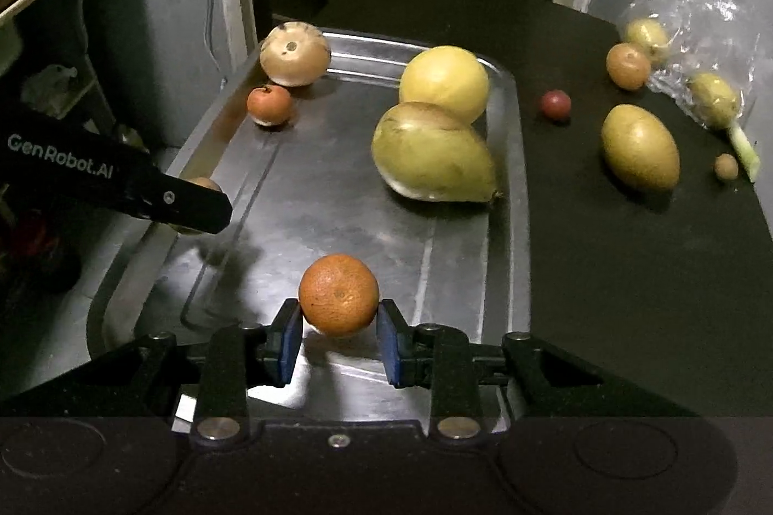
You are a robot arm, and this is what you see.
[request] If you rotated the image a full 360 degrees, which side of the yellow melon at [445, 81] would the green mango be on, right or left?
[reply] Right
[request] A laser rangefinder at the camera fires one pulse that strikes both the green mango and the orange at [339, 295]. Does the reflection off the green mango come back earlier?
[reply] No
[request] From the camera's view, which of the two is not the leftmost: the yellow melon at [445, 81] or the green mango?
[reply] The green mango
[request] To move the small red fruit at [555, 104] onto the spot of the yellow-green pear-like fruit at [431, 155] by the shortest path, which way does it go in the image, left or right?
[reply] Left
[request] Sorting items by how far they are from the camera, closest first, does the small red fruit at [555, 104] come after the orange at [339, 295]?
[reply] Yes
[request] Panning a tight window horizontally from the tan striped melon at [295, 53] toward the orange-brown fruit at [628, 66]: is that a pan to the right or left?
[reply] Right
